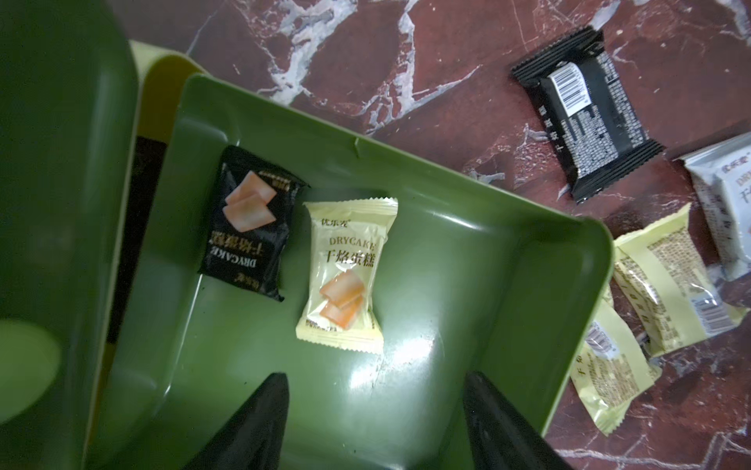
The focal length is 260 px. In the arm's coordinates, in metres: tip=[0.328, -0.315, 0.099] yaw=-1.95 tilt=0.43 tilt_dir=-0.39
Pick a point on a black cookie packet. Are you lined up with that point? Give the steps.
Black cookie packet: at (256, 190)
Spot straight below the gripper: (374, 320)
Error right in the picture ≈ -0.066 m
Error up in the picture ≈ 0.072 m
Picture right, in the arm's axes = (cos(yaw), sin(yaw)) = (cos(-1.95), sin(-1.95)) = (-0.370, -0.929)
Picture up, in the arm's axes = (-sin(yaw), cos(yaw)) = (0.929, -0.370)
Move = error right × picture right + error up × picture up = -0.066 × (-0.370, -0.929) + 0.072 × (0.929, -0.370) = (0.091, 0.035) m
New position = tip + move = (0.328, -0.315) + (0.091, 0.035) = (0.419, -0.280) m
Length of the move = √(0.091² + 0.035²) = 0.097 m
Lined up (within 0.02 m)? 0.097 ≥ 0.02, so no
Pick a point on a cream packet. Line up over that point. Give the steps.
Cream packet: at (337, 322)
Spot straight below the gripper: (374, 320)
Error right in the picture ≈ -0.022 m
Error up in the picture ≈ -0.001 m
Picture right, in the arm's axes = (cos(yaw), sin(yaw)) = (cos(-1.95), sin(-1.95)) = (-0.370, -0.929)
Picture up, in the arm's axes = (-sin(yaw), cos(yaw)) = (0.929, -0.370)
Move = error right × picture right + error up × picture up = -0.022 × (-0.370, -0.929) + (-0.001) × (0.929, -0.370) = (0.007, 0.021) m
New position = tip + move = (0.328, -0.315) + (0.007, 0.021) = (0.335, -0.294) m
Length of the move = √(0.007² + 0.021²) = 0.022 m
Lined up before moving (within 0.02 m)? 0.022 ≥ 0.02, so no
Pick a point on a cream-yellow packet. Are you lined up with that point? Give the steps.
Cream-yellow packet: at (614, 373)
Spot straight below the gripper: (374, 320)
Error right in the picture ≈ 0.138 m
Error up in the picture ≈ -0.029 m
Picture right, in the arm's axes = (cos(yaw), sin(yaw)) = (cos(-1.95), sin(-1.95)) = (-0.370, -0.929)
Picture up, in the arm's axes = (-sin(yaw), cos(yaw)) = (0.929, -0.370)
Move = error right × picture right + error up × picture up = 0.138 × (-0.370, -0.929) + (-0.029) × (0.929, -0.370) = (-0.078, -0.117) m
New position = tip + move = (0.328, -0.315) + (-0.078, -0.117) = (0.250, -0.432) m
Length of the move = √((-0.078)² + (-0.117)²) = 0.141 m
Lined up (within 0.02 m)? 0.141 ≥ 0.02, so no
